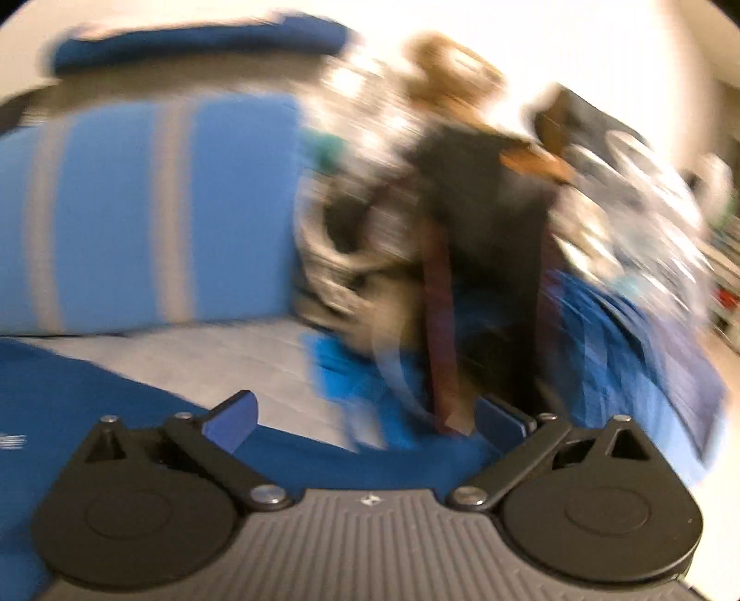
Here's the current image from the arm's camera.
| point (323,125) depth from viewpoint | 54.7 centimetres |
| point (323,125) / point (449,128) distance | 23.0 centimetres |
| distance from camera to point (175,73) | 39.9 centimetres |
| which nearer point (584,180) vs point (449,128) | Point (449,128) |
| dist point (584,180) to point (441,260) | 47.0 centimetres |
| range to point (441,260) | 40.0 centimetres |
